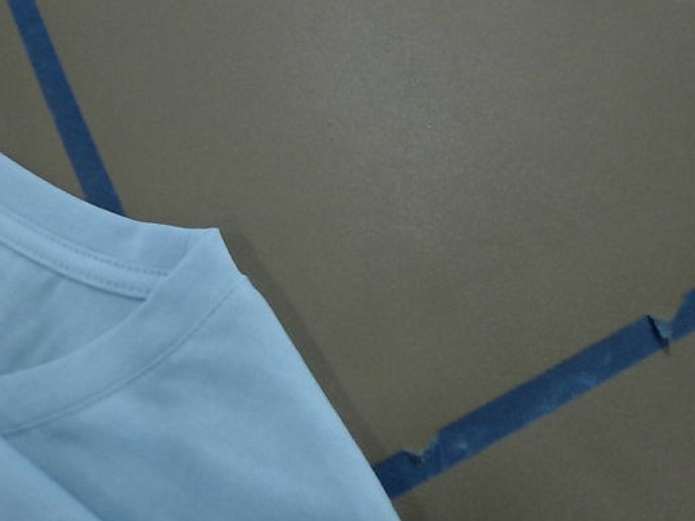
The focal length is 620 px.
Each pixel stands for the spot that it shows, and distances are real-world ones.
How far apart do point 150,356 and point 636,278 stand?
14.5 centimetres

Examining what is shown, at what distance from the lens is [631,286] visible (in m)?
0.178

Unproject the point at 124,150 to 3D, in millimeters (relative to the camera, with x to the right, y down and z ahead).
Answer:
(-77, -38, 217)

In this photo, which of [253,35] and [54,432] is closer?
[54,432]

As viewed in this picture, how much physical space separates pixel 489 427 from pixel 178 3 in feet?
0.622

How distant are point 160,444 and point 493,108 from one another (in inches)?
5.79

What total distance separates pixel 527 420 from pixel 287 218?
0.309ft

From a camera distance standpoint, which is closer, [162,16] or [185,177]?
[185,177]

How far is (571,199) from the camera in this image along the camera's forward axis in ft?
0.626

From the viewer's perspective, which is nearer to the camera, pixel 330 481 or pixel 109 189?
pixel 330 481

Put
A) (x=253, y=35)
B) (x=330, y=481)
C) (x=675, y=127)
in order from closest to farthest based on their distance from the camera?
(x=330, y=481)
(x=675, y=127)
(x=253, y=35)

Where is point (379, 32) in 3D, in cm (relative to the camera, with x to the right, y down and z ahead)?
(1.1, -8.1, 22.2)

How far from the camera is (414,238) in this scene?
192 millimetres

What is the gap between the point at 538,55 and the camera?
21.1 cm

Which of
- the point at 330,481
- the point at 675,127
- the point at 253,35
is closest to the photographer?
the point at 330,481

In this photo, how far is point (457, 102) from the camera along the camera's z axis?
20.8 centimetres

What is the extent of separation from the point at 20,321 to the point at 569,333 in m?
0.167

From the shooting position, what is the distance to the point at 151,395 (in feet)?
0.599

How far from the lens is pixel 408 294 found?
0.186 meters

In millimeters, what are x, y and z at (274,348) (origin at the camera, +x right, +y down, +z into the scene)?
(-21, 26, 181)

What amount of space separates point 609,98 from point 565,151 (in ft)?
0.082

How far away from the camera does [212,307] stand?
188mm

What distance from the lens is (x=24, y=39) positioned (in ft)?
0.788
